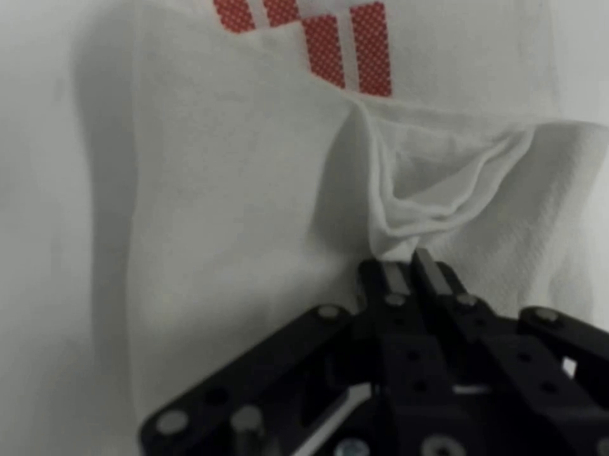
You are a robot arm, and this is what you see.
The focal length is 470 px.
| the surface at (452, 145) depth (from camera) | 15.8 cm |
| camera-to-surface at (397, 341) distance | 10.3 cm |
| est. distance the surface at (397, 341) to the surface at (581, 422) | 3.8 cm |
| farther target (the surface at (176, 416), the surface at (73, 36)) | The surface at (73, 36) |
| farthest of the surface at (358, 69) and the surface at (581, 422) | The surface at (358, 69) |
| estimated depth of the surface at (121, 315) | 15.4 cm |
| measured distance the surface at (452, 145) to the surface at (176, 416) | 12.1 cm |
